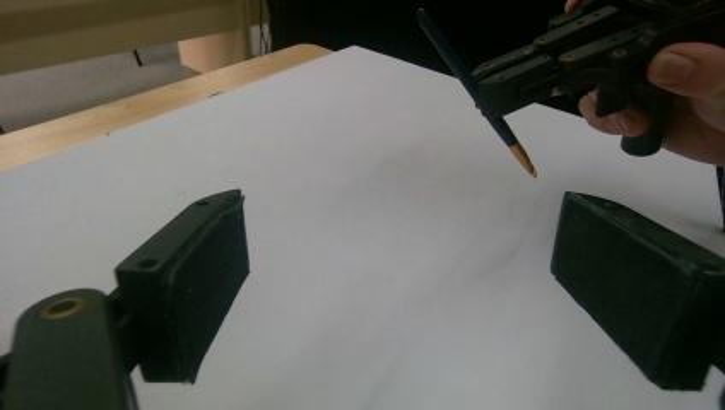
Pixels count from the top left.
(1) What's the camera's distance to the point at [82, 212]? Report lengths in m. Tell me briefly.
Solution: The point at [82, 212] has a depth from the camera of 0.261 meters.
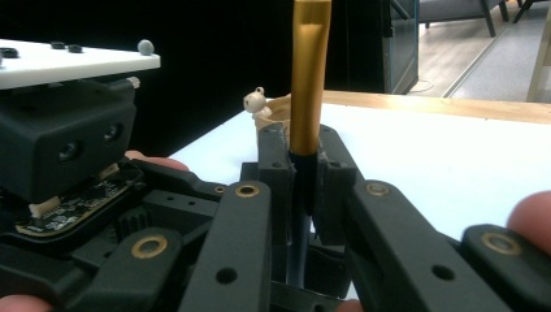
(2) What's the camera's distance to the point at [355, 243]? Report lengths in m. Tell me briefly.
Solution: The point at [355, 243] has a depth from the camera of 0.073 meters.
